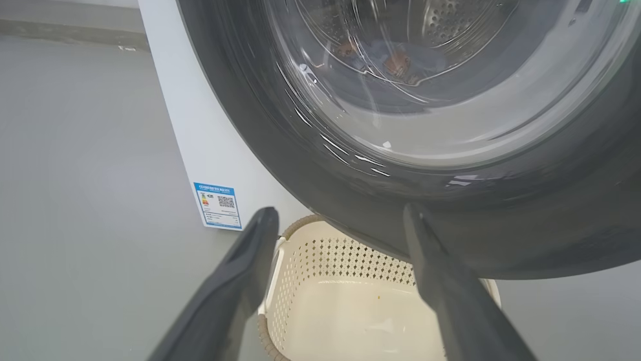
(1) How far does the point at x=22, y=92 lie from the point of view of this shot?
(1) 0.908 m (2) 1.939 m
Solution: (1)
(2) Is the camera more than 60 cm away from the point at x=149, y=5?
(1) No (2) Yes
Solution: (1)
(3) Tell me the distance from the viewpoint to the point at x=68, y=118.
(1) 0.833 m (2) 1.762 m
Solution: (1)
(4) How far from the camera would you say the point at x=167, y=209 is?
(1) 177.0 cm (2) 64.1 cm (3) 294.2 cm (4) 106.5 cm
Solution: (2)
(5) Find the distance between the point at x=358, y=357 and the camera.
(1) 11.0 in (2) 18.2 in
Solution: (2)
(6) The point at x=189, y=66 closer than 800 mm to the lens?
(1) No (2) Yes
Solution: (2)
